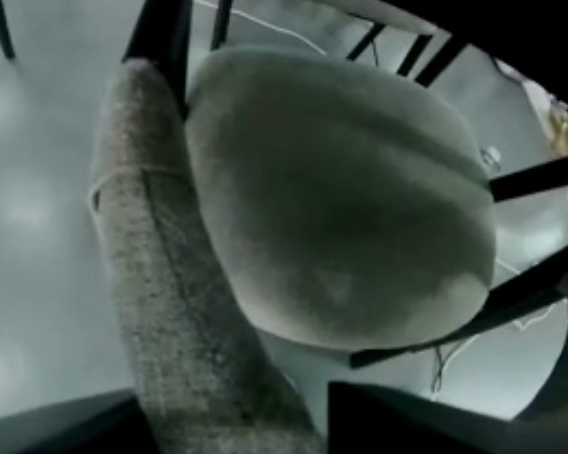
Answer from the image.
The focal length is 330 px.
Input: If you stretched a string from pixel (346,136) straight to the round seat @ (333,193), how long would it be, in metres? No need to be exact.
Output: About 0.08 m
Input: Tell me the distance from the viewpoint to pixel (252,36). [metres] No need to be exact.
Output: About 1.02 m
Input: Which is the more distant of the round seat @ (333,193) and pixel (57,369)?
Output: Pixel (57,369)
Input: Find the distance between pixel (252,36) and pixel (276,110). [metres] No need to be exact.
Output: About 0.87 m
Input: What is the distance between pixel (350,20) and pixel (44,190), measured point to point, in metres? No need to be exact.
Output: About 1.31 m
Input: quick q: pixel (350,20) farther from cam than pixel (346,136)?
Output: Yes
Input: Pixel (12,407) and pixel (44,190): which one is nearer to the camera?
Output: Pixel (12,407)
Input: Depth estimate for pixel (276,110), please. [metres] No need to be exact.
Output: About 0.34 m
